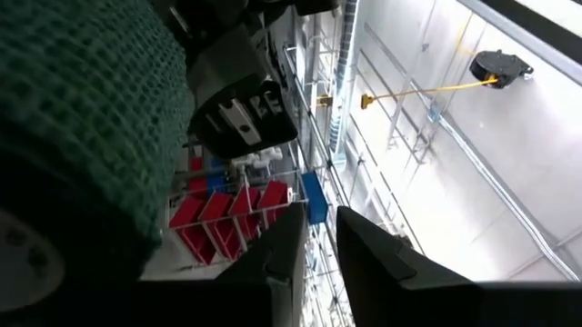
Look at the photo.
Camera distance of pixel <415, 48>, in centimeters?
306.7 centimeters

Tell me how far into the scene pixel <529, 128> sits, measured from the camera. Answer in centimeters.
211.1 centimeters

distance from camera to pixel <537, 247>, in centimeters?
228.3 centimeters

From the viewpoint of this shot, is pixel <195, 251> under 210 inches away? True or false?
True

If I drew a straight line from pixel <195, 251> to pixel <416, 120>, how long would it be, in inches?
116.6 inches

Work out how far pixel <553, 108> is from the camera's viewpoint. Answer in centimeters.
192.3 centimeters

